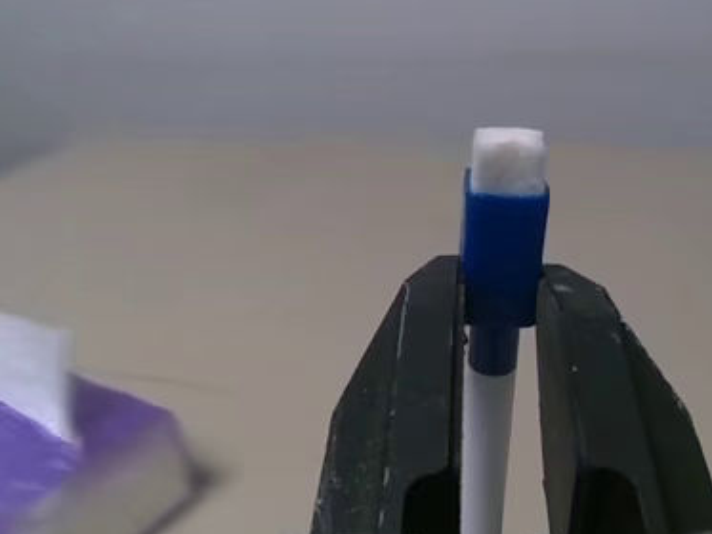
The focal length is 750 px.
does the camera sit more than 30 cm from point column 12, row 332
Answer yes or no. yes
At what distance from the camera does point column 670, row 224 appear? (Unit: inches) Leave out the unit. 29.4
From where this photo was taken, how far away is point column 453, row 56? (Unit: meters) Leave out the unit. 1.392
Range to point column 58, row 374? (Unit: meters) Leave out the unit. 0.390
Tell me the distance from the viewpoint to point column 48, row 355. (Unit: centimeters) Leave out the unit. 39.9
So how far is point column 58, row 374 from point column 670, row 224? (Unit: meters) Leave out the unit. 0.595
